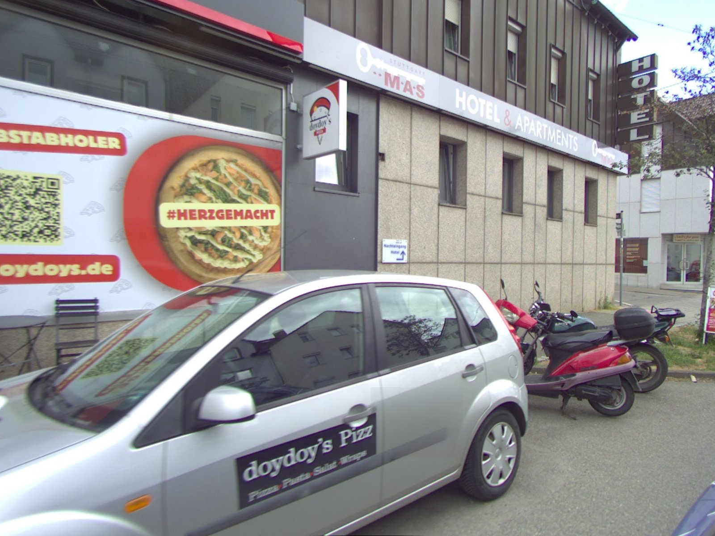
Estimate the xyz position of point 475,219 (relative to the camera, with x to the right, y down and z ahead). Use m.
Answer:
(2.52, -0.98, 9.34)

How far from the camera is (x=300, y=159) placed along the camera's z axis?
672cm

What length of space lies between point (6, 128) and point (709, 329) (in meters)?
11.1

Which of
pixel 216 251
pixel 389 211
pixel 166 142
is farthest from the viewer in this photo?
pixel 389 211

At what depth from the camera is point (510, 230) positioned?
10.2 metres

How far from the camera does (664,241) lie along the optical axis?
890 inches

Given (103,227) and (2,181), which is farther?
(103,227)

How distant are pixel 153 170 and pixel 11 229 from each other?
1.56 meters

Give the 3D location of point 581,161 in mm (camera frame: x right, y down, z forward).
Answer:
(6274, -2852, 12198)

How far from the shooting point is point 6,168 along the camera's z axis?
465 centimetres

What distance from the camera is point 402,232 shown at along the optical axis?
804 centimetres

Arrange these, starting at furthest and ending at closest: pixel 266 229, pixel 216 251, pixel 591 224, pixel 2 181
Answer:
pixel 591 224
pixel 266 229
pixel 216 251
pixel 2 181

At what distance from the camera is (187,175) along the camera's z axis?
18.9ft

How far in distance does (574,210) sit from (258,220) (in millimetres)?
9380

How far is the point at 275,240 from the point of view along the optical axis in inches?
259

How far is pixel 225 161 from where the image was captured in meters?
6.05

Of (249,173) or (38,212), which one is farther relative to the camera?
(249,173)

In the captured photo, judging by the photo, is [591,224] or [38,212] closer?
[38,212]

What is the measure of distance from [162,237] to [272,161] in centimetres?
188

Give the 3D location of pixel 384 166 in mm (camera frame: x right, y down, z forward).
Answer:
(487, -1706, 7723)

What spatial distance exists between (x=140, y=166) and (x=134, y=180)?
0.18 meters

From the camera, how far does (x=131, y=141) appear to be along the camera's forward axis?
5344 millimetres

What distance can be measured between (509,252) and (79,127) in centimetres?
846
